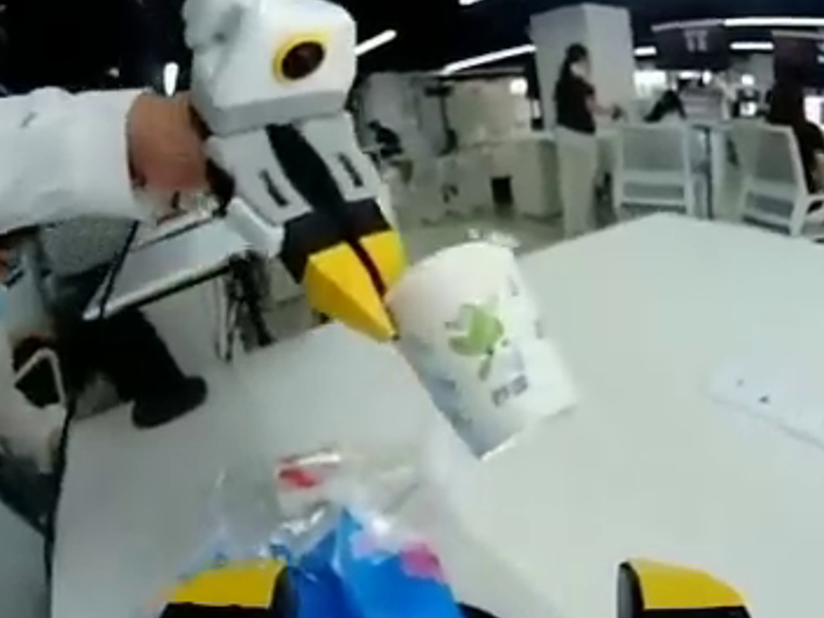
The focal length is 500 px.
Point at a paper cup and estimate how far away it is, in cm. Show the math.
Pixel: (472, 336)
Endpoints: (434, 258), (522, 433)
Apparent size = √((522 − 434)² + (433 − 258)²) = 196 px
Actual size ≈ 8.0 cm
Depth = focal length × actual size / apparent size = 500 × 8.0 / 196 = 20.4 cm
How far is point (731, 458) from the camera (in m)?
0.321
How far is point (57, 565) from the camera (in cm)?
29.1
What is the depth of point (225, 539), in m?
0.261
